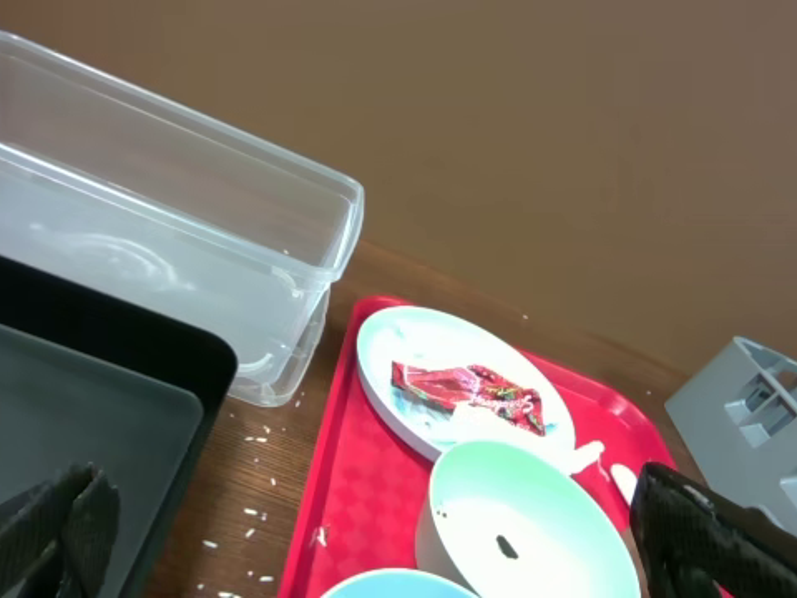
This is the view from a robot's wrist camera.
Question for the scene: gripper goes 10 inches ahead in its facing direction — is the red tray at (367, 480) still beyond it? No
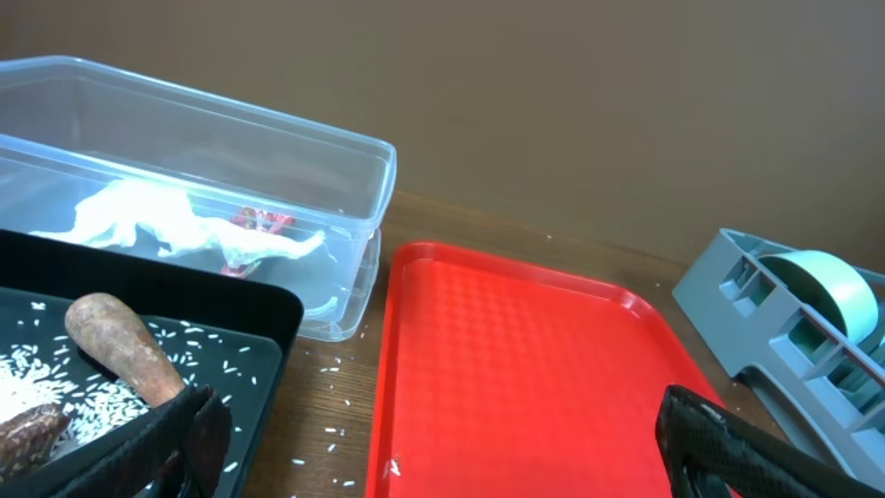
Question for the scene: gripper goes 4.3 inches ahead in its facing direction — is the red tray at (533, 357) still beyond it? Yes
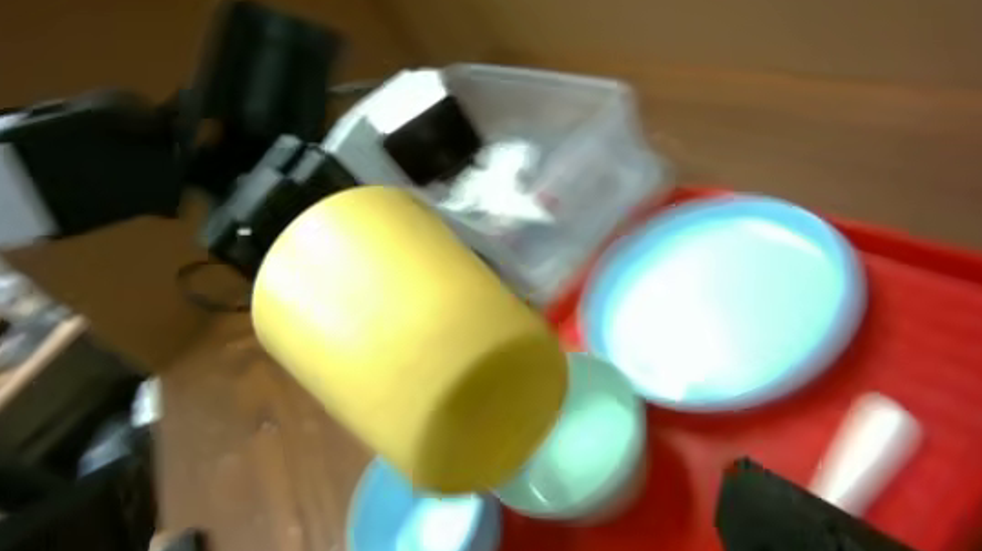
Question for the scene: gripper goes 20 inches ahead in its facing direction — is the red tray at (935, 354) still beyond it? No
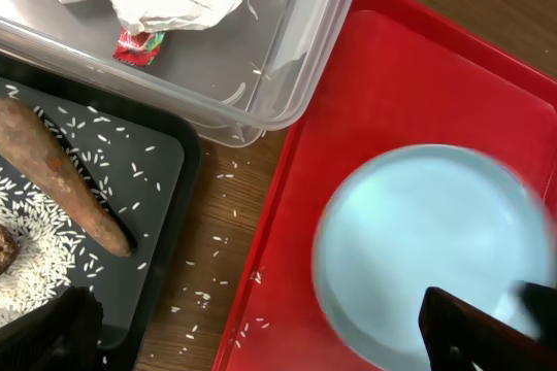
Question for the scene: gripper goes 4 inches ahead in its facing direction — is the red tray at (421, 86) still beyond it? Yes
